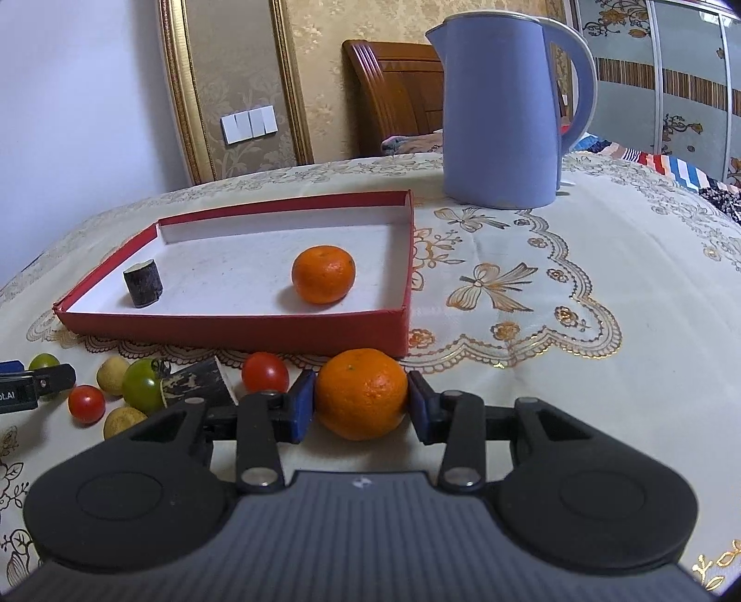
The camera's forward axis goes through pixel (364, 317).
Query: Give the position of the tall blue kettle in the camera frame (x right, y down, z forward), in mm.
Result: (156, -159, 325)
